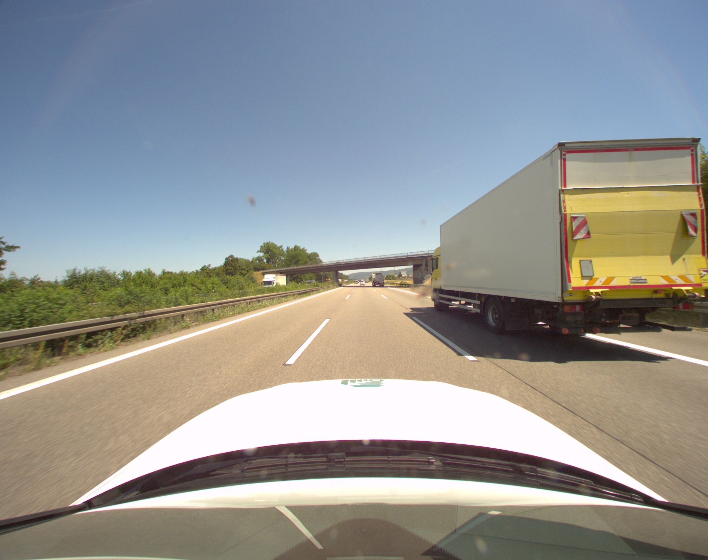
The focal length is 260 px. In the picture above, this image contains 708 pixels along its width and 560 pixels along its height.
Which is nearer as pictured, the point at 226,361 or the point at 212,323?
the point at 226,361

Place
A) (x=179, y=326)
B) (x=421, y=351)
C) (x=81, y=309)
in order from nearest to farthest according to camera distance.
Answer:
(x=421, y=351)
(x=81, y=309)
(x=179, y=326)

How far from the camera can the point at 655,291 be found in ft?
13.4

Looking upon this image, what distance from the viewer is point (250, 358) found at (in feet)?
17.5

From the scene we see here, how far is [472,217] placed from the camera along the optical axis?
8.50m

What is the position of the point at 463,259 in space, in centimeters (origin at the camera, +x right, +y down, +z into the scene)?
(369, -64, 932)

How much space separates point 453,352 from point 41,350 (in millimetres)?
7995

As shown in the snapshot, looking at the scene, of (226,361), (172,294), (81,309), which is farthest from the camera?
(172,294)

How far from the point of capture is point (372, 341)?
6.67 metres

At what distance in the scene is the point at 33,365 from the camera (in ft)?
16.9

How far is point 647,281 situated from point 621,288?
1.06 feet

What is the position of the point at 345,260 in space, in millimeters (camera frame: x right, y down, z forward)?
(-3630, -4775, 71237)

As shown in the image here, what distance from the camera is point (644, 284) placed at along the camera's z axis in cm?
377

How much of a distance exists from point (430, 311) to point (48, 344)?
1228cm

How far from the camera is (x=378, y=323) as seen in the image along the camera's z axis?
31.4 feet

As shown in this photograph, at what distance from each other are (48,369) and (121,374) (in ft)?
5.31

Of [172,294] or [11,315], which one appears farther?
[172,294]

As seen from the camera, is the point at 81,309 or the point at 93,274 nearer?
the point at 81,309

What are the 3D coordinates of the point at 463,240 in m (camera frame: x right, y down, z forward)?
(3.69, -1.33, 9.37)

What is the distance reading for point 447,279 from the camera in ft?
38.6

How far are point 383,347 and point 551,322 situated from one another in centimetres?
376

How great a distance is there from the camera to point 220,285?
6252 cm

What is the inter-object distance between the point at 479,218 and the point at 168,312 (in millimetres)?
10484
